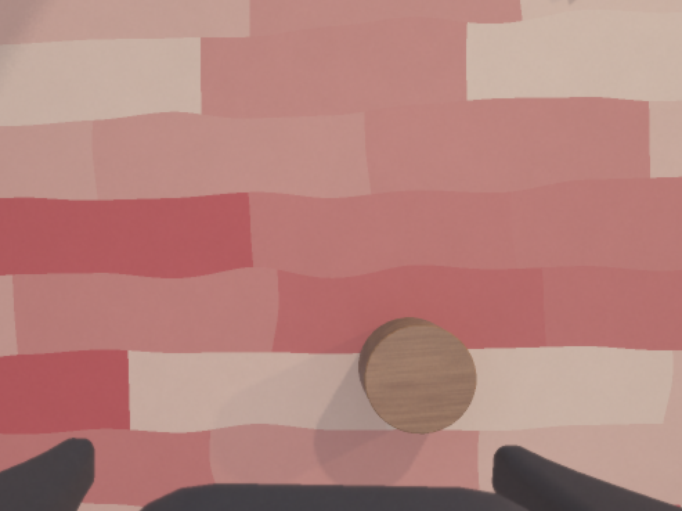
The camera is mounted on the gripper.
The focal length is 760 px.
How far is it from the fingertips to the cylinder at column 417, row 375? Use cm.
The cylinder at column 417, row 375 is 9.3 cm away.
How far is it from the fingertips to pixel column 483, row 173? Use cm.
Pixel column 483, row 173 is 14.1 cm away.
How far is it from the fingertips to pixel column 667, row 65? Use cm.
Pixel column 667, row 65 is 18.7 cm away.
